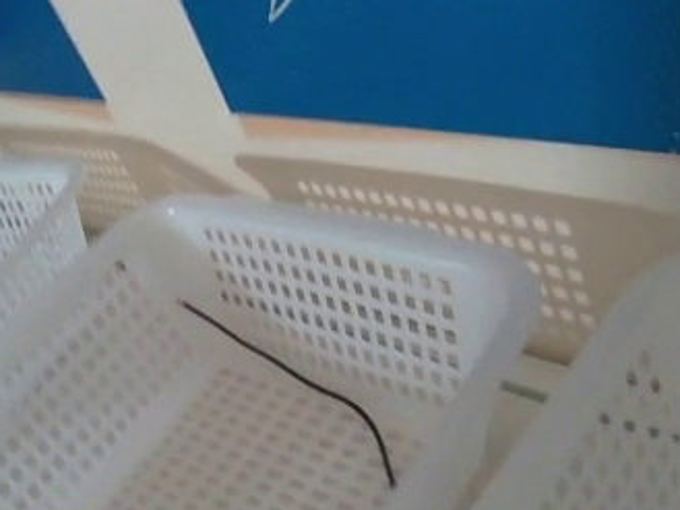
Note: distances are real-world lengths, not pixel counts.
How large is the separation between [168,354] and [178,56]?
177mm

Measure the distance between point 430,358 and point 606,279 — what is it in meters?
0.089

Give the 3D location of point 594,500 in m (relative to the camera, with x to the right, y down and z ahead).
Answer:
(0.089, 0.087, 0.291)

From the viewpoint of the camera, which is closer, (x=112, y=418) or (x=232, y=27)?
(x=232, y=27)

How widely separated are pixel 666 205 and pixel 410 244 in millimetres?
106

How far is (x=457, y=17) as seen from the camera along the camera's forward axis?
349 millimetres

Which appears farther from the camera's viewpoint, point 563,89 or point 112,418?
point 112,418

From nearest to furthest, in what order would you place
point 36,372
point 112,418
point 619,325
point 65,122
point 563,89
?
point 619,325 → point 563,89 → point 36,372 → point 112,418 → point 65,122

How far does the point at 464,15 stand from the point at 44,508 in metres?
0.333

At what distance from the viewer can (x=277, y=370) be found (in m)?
0.480

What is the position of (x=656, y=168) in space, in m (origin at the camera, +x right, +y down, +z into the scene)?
(0.125, -0.034, 0.344)

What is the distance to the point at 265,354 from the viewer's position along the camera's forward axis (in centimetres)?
48.5

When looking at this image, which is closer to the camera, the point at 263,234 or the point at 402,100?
the point at 402,100

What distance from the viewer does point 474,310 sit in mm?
366

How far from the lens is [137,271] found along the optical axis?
1.549 feet

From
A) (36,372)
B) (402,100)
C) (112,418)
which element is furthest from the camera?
(112,418)

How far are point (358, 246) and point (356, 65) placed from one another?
87 millimetres

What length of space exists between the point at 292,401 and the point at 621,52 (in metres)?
0.248

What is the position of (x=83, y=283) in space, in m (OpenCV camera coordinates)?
(-0.146, 0.016, 0.452)

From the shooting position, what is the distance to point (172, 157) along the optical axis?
1.845 ft

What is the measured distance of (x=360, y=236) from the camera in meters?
0.394

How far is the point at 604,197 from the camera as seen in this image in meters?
0.370

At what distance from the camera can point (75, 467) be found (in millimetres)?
447
